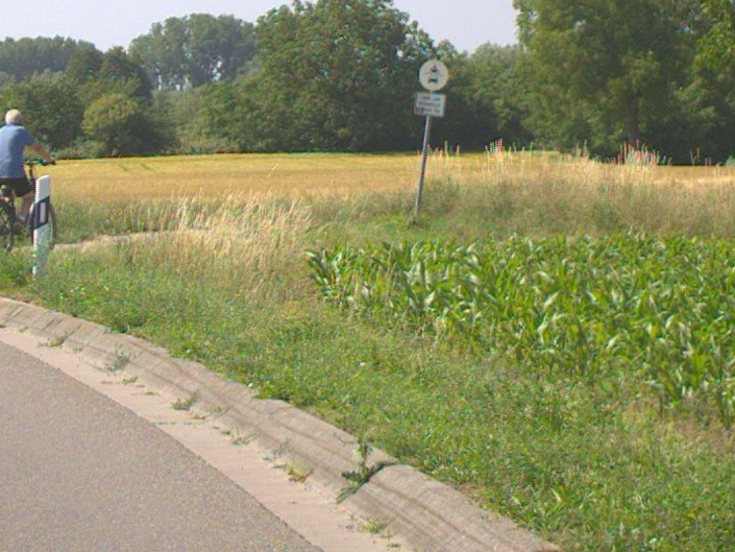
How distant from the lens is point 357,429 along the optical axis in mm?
16304

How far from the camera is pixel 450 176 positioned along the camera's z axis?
5095 cm

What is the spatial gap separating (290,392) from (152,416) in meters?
0.99

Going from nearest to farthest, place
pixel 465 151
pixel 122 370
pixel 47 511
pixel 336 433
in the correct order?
pixel 47 511
pixel 336 433
pixel 122 370
pixel 465 151

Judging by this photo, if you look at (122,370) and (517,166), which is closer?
(122,370)

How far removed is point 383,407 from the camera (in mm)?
17401

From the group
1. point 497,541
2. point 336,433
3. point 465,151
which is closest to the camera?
point 497,541

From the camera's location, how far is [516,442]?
49.2 feet

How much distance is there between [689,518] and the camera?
38.1 ft

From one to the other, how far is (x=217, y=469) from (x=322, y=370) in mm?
3383

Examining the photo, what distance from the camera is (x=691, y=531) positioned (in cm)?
1156

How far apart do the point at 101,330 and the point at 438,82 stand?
2401 cm

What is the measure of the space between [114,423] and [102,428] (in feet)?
1.17

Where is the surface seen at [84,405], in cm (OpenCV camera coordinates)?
(-156, 71, 1968)

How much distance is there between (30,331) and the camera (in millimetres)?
26754

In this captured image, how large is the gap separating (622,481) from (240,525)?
1.45 m

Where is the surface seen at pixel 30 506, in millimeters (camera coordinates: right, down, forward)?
(-1348, 920, 14308)

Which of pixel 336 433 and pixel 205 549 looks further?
pixel 336 433

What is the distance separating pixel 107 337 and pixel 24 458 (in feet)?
27.9

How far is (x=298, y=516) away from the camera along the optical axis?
46.1 feet

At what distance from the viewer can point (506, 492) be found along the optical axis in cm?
1356

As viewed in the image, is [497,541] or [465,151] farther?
[465,151]

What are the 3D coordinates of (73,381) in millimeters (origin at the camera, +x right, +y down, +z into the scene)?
(-1765, 629, 21414)
